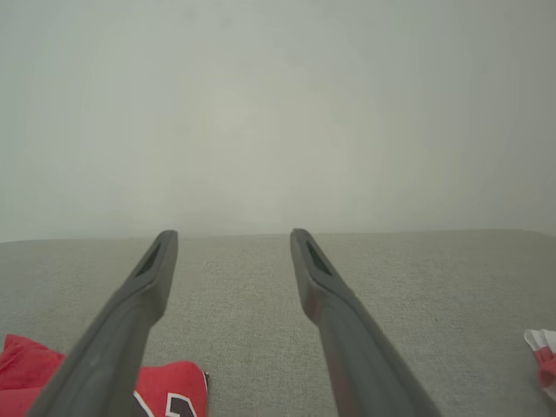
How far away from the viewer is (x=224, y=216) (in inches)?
23.78

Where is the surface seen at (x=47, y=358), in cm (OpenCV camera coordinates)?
(-19.1, 12.5, 21.1)

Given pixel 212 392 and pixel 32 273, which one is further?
pixel 32 273

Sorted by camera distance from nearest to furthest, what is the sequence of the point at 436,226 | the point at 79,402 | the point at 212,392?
the point at 79,402 < the point at 212,392 < the point at 436,226

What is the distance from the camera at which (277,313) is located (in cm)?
28.2

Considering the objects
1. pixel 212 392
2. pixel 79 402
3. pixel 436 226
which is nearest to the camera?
pixel 79 402

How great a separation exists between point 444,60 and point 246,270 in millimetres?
442

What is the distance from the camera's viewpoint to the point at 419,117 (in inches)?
19.71

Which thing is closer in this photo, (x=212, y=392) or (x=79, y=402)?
(x=79, y=402)

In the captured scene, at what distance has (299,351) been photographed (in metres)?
0.244

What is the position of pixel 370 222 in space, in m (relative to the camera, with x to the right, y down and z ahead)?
(0.179, 0.028, 0.584)

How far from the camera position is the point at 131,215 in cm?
61.9

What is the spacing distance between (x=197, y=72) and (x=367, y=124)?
1.021ft

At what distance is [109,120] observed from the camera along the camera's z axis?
0.534 meters

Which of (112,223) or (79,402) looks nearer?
(79,402)

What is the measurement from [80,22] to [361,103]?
20.68 inches

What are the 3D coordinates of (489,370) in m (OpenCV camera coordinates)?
(0.158, 0.121, 0.227)

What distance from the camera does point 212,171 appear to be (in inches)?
22.17

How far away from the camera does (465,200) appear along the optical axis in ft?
1.811

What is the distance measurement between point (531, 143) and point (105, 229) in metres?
0.858

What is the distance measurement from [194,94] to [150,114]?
101 millimetres

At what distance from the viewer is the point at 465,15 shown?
0.441 metres

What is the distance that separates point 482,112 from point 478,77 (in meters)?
0.056
